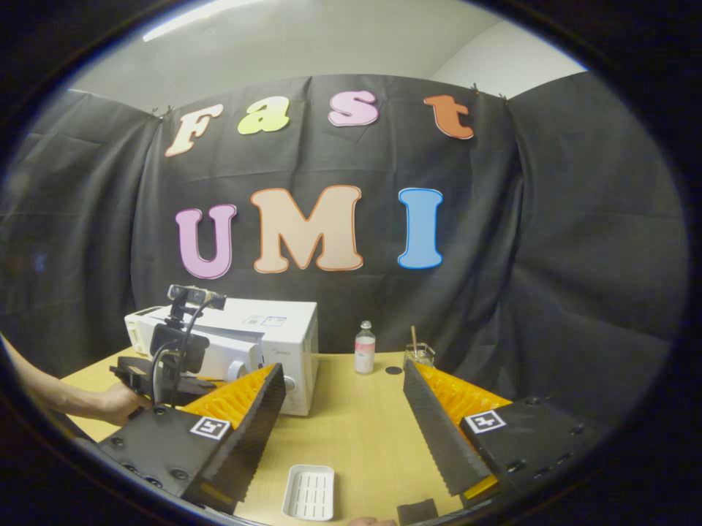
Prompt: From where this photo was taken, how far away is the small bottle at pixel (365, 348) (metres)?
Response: Around 0.633 metres.

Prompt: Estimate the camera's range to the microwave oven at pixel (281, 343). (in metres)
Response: 0.388 metres from the camera.

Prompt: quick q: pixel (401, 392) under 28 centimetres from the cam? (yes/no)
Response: No

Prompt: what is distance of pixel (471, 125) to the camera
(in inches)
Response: Looks like 28.9 inches.

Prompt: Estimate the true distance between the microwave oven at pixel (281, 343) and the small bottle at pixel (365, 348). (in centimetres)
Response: That's roughly 31.8 centimetres.

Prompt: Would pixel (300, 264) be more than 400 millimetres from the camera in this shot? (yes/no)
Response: Yes

